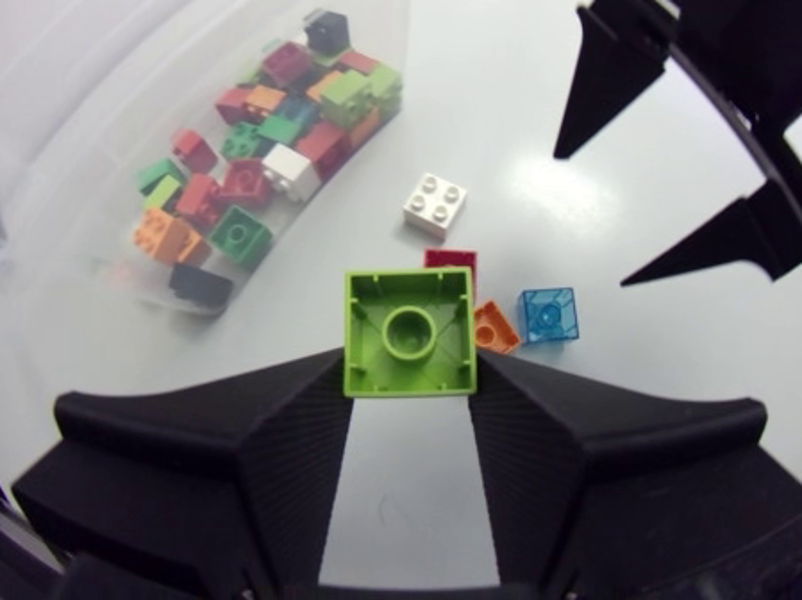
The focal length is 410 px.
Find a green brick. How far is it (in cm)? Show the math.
Location: (409, 313)
Edges: (345, 332), (470, 332)
Apparent size = 470 − 345 = 125 px
Physical size ≈ 3.2 cm
Distance from the camera = focal length × physical size / apparent size = 410 × 3.2 / 125 = 10.5 cm
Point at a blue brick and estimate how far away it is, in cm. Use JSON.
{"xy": [547, 313], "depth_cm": 22.7}
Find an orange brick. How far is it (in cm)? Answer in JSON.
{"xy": [163, 233], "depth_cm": 16.6}
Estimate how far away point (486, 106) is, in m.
0.31
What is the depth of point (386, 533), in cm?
19.9
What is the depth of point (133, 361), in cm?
24.7
